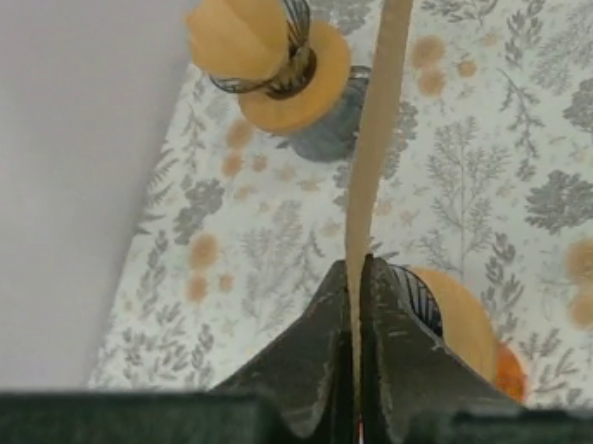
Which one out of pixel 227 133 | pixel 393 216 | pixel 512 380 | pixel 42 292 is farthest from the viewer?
pixel 227 133

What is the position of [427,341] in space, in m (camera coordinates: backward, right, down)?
(-0.097, 0.019, 0.017)

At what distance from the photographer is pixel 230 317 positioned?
2.344 ft

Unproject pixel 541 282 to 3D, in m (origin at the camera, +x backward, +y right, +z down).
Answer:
(-0.552, 0.206, 0.051)

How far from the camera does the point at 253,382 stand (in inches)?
3.31

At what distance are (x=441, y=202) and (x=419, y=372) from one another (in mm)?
558

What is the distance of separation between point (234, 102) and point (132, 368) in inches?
12.87

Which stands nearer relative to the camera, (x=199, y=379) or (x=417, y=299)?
(x=417, y=299)

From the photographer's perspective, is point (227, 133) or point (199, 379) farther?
point (227, 133)

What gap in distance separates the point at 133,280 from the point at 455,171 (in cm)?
39.7

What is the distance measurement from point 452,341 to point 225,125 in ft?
1.593

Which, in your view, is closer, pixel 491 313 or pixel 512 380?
pixel 512 380

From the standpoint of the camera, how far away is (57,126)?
29.88 inches

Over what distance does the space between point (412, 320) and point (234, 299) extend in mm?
623

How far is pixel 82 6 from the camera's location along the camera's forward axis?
0.782m

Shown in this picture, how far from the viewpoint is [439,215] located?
625mm

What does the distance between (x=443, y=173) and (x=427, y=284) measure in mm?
244

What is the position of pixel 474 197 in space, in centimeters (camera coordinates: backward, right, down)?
(-61.3, 16.5, -2.2)

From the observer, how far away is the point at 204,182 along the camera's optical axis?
0.805 m

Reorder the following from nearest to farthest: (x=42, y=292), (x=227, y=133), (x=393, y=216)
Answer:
1. (x=393, y=216)
2. (x=42, y=292)
3. (x=227, y=133)

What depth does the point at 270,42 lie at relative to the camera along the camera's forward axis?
0.591 metres

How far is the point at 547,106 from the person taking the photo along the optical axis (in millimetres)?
605

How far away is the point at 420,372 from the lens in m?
0.085
